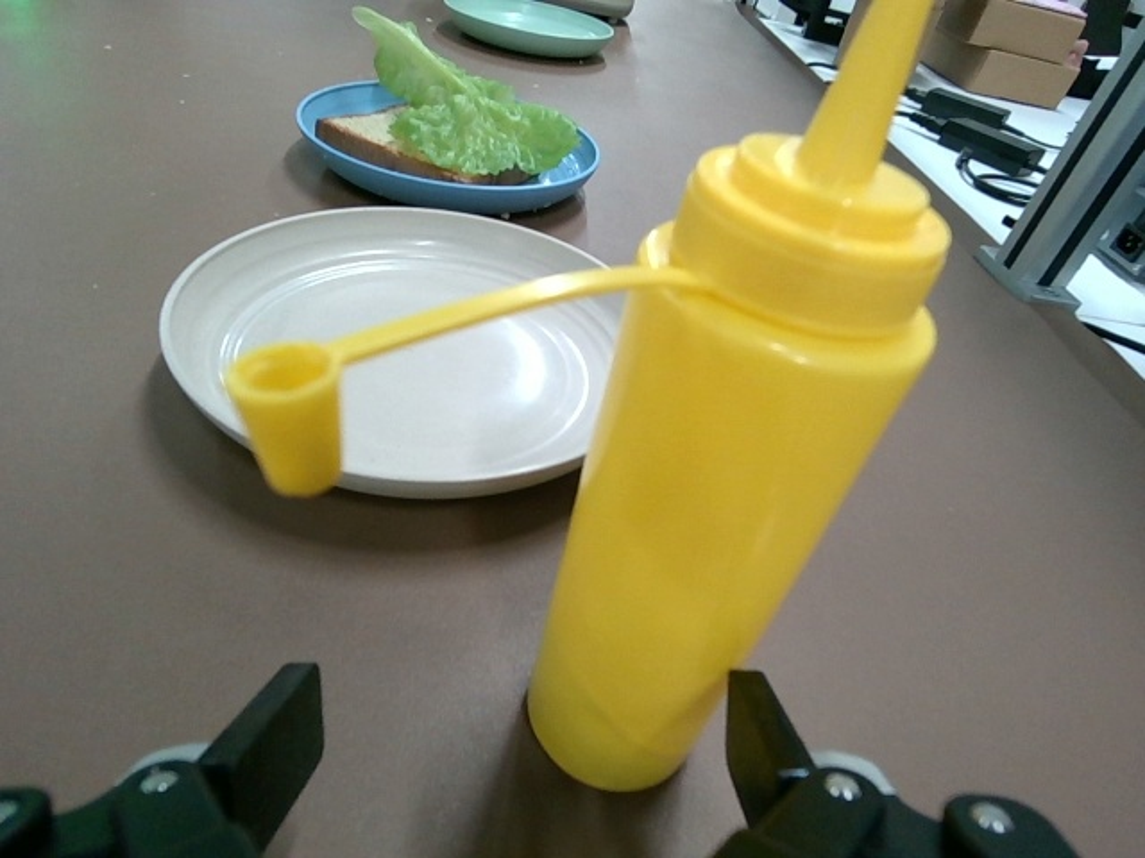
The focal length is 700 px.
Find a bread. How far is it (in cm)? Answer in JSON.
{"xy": [360, 134], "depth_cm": 42.4}
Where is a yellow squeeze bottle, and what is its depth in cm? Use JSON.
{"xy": [757, 385], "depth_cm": 9.4}
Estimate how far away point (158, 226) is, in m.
0.35
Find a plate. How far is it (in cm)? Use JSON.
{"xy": [483, 410], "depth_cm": 27.1}
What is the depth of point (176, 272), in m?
0.32
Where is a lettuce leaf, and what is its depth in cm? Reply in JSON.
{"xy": [467, 124], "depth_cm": 42.7}
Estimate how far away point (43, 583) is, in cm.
19.0
